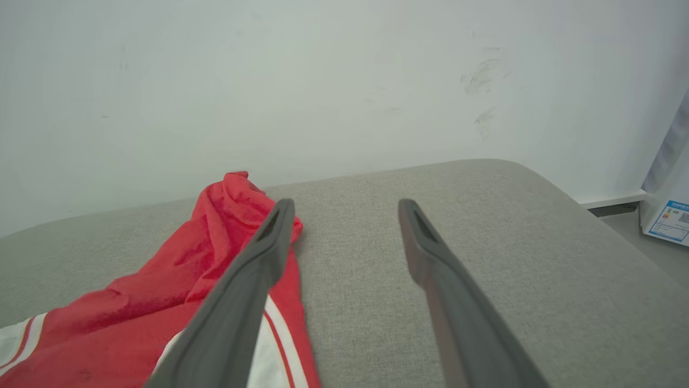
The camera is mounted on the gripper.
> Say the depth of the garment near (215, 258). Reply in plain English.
The camera is separated from the garment near (215, 258) by 297 millimetres.
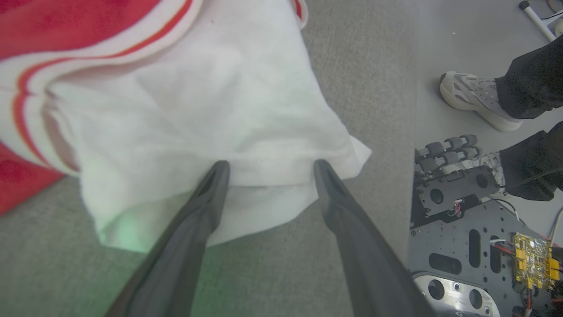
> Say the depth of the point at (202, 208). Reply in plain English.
The camera is separated from the point at (202, 208) by 73 millimetres.
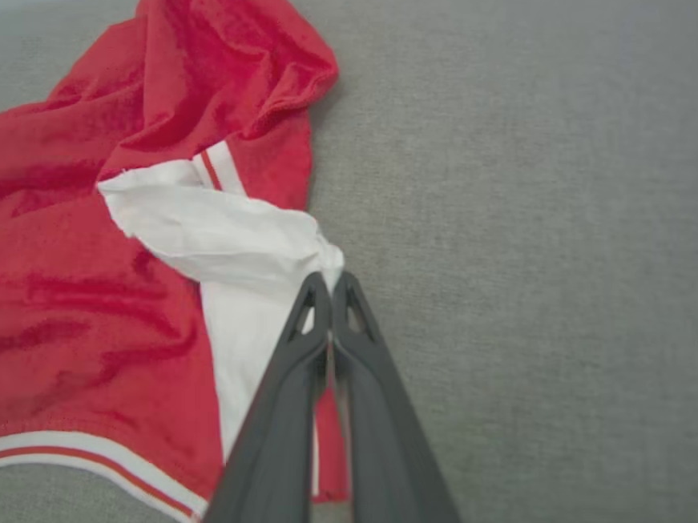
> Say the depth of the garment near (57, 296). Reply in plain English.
The camera is separated from the garment near (57, 296) by 174 millimetres.
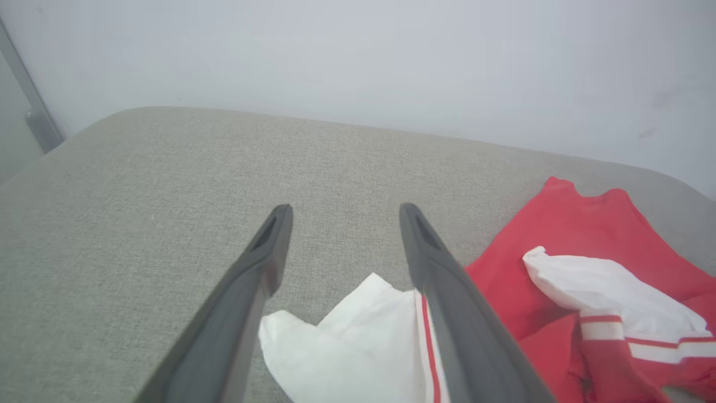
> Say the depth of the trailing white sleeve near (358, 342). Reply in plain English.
The camera is separated from the trailing white sleeve near (358, 342) by 193 millimetres.
